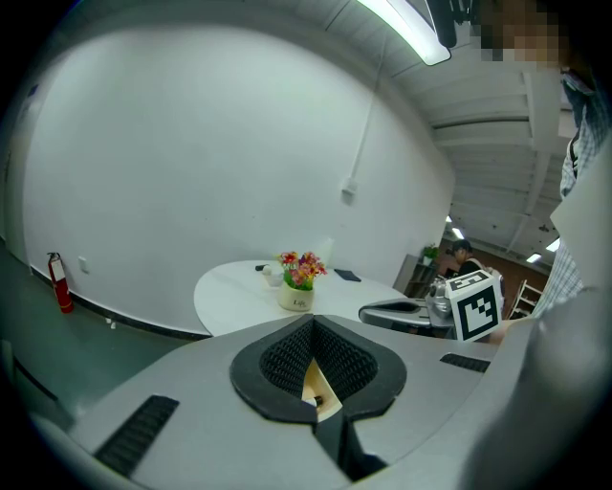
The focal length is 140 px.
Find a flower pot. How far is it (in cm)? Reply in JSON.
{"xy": [294, 300], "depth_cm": 44.8}
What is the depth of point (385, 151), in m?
0.96
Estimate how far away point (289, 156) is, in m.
0.73
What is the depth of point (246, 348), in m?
0.06
